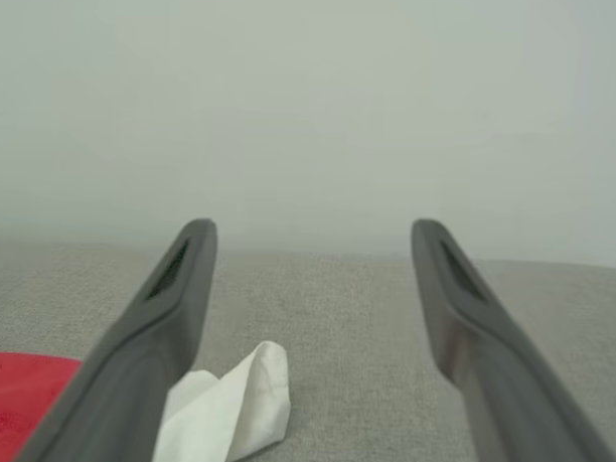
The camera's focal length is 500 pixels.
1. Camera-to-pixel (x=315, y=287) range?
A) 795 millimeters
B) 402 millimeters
B
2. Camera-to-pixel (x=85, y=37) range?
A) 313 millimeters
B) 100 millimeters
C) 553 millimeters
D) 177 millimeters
C
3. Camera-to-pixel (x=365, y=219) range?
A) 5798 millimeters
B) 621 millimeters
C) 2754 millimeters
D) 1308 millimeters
B
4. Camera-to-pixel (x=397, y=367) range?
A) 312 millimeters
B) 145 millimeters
A
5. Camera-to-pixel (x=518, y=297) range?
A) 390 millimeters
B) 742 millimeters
A
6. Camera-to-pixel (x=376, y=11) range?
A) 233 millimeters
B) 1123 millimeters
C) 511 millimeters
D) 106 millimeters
C
